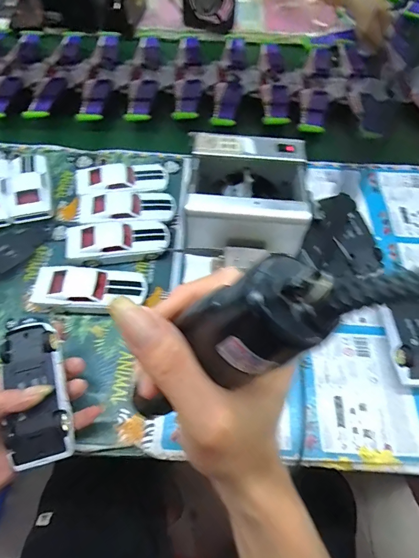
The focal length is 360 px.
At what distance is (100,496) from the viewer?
1.672 ft

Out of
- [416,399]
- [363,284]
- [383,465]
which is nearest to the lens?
[383,465]

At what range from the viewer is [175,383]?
150mm

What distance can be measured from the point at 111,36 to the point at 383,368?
2.592ft

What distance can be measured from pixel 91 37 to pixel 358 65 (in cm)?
54.3

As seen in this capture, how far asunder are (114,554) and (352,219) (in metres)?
0.537

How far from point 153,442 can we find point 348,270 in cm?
30.4

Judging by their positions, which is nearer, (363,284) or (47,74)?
(363,284)

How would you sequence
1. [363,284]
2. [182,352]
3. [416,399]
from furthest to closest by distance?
[363,284], [416,399], [182,352]

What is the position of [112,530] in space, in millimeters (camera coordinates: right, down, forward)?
(-130, 340, 484)

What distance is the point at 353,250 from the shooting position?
0.476 meters

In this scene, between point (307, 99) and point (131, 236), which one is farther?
point (307, 99)

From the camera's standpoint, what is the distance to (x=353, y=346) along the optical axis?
43.0 centimetres

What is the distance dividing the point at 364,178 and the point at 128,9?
61.5 centimetres

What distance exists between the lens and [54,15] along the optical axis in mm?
778

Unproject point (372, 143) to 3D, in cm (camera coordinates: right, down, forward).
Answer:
(31.2, -26.1, 68.9)

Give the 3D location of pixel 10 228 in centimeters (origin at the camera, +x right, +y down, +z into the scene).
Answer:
(-27.6, -7.0, 49.9)

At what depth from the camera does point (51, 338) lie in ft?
1.163

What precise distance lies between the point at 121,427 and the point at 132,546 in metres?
0.225

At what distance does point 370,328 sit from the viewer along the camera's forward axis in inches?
17.40

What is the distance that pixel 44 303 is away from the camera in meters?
0.427

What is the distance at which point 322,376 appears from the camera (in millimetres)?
408

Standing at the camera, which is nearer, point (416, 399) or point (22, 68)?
point (416, 399)
